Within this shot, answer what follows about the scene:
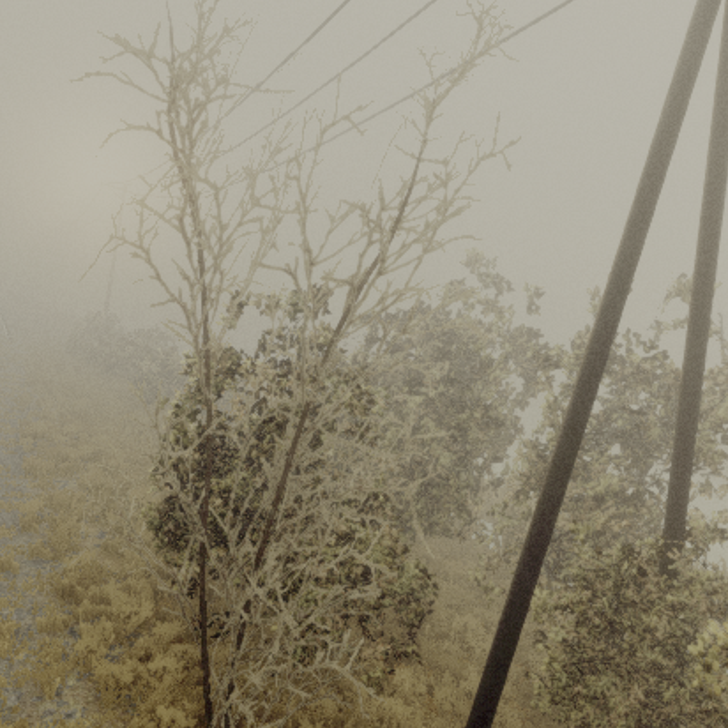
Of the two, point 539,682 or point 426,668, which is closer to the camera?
point 539,682

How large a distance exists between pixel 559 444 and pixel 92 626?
7560 millimetres

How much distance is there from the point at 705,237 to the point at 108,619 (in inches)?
409

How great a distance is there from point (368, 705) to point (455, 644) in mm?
2958

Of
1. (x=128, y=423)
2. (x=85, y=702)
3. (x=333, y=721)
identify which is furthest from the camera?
(x=128, y=423)

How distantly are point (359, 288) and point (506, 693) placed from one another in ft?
24.8

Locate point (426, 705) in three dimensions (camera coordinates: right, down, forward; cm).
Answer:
(104, 567, 875)

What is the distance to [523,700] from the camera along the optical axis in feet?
29.9

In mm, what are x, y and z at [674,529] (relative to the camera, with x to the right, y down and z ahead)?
(4131, 2246, 7419)

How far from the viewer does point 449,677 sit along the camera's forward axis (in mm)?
8902

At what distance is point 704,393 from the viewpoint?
34.1 ft

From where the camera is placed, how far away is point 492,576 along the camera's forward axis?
45.2 ft

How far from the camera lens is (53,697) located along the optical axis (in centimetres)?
711

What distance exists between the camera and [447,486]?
12.5m

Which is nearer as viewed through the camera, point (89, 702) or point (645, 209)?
point (645, 209)

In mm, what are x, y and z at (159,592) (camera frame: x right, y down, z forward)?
(-3884, 4393, 10224)

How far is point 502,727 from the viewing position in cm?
806

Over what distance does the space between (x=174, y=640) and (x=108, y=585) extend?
158 centimetres

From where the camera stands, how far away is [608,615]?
7.13 m

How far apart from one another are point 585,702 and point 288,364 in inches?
263

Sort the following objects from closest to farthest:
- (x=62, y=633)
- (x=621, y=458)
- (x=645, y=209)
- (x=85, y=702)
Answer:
(x=645, y=209) → (x=85, y=702) → (x=62, y=633) → (x=621, y=458)

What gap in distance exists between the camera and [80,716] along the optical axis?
6.86 metres

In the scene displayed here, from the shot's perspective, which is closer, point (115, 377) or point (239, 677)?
point (239, 677)
